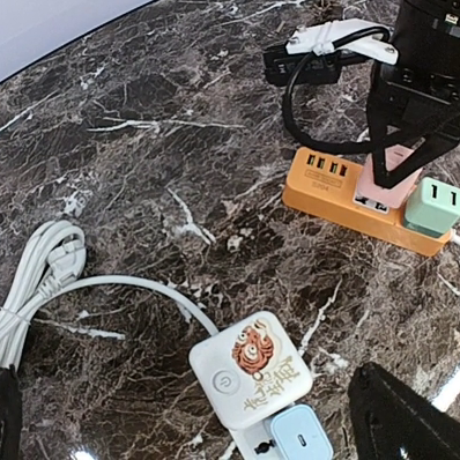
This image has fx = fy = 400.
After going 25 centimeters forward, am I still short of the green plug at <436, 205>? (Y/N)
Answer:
N
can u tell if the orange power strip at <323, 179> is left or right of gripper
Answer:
right
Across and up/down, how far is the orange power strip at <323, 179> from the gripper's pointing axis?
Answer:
11.9 centimeters right / 4.4 centimeters down
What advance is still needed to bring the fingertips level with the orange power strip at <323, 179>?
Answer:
24.2 centimeters
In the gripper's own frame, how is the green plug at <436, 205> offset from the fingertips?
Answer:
18.9 centimeters right / 3.2 centimeters down / 16.7 centimeters forward
